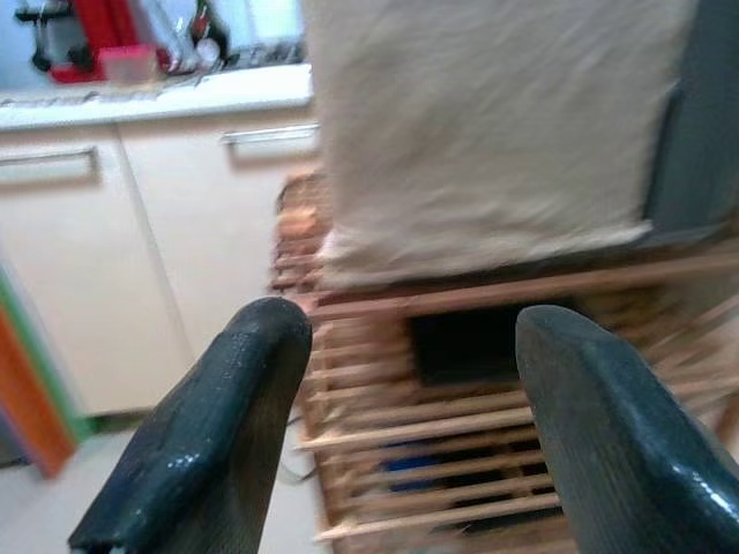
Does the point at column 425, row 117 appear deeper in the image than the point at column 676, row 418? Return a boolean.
true
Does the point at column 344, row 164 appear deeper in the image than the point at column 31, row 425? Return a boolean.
false
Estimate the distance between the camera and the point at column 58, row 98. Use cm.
Depth: 94.0 cm.
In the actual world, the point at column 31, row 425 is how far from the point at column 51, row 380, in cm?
I'd say 9.7 cm.
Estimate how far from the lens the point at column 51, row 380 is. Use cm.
Estimated at 104.0 cm.
